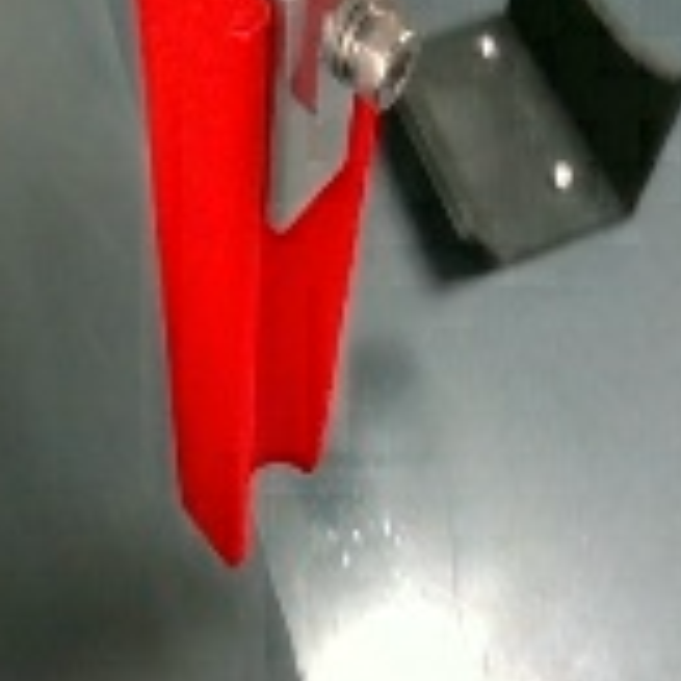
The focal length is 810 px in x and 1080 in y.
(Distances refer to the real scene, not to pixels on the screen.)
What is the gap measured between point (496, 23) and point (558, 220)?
107mm

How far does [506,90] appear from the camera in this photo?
45.7 cm

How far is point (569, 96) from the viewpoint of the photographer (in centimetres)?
44.8

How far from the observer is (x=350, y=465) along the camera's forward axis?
0.365 m

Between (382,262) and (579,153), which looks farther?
(579,153)

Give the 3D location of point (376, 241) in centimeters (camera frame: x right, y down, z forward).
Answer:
(1.7, -3.8, 41.6)

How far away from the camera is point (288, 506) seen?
354mm

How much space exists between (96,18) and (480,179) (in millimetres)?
225

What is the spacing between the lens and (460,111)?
44.8cm

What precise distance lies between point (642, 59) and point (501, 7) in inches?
4.68

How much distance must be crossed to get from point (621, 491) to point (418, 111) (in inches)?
6.58

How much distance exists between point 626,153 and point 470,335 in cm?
10.5

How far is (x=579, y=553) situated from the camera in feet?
1.180

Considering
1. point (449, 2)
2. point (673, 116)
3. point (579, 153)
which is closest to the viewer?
point (673, 116)

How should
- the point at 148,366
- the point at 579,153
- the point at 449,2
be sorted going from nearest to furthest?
the point at 148,366 → the point at 579,153 → the point at 449,2

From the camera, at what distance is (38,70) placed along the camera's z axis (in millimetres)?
362

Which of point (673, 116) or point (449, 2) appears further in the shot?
point (449, 2)

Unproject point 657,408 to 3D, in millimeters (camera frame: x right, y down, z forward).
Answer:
(140, 22, 392)

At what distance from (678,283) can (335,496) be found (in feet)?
0.626

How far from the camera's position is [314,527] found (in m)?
0.351

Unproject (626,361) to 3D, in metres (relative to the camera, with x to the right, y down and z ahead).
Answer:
(0.130, 0.007, 0.401)

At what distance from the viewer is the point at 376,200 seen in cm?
42.7
